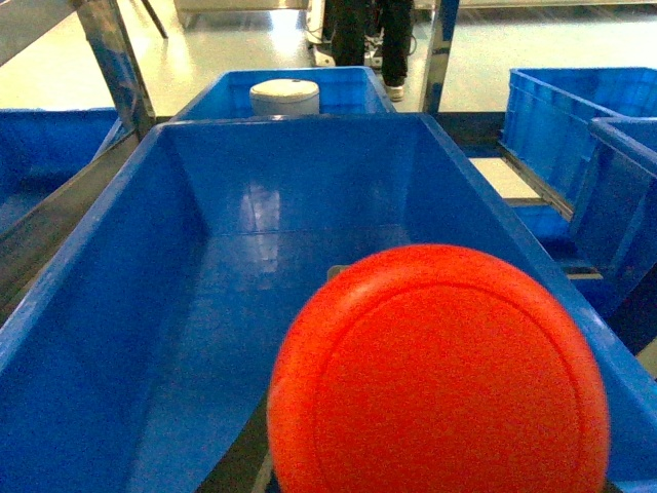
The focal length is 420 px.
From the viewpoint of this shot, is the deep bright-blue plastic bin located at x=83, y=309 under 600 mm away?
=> Yep.
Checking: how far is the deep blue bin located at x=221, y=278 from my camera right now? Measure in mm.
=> Around 541 mm.
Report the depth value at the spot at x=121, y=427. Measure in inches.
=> Around 13.5 in.
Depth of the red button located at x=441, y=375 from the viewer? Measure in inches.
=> Around 2.5 in.
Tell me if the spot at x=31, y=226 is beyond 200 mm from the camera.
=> Yep.
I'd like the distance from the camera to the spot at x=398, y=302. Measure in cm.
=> Around 6.4 cm.
